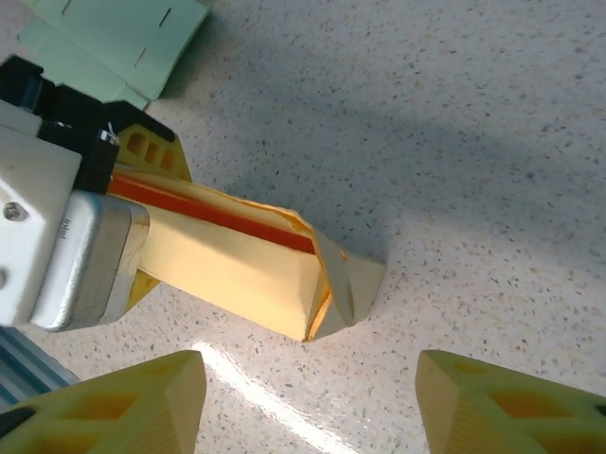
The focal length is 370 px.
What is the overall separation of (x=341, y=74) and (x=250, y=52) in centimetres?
8.8

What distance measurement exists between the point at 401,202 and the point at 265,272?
132 mm

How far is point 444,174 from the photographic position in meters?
0.246

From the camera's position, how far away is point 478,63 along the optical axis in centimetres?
24.8

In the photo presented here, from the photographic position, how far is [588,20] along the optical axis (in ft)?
0.751

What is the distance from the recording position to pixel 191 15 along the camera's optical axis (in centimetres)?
34.5

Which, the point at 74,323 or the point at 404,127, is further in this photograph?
the point at 404,127

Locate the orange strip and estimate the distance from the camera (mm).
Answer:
(213,216), 166 mm

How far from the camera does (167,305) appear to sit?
30.7 cm

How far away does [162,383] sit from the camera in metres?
0.073

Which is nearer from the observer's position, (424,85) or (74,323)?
(74,323)

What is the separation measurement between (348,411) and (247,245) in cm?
15.1

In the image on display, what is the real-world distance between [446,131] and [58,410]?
252 mm

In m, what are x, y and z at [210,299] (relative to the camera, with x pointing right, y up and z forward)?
(-0.044, -0.032, 0.174)

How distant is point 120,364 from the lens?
31.4cm

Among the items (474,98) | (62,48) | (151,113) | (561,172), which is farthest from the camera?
(62,48)

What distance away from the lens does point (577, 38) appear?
0.754 ft

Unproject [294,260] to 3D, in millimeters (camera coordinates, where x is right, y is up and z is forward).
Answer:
(-4, -12, 154)
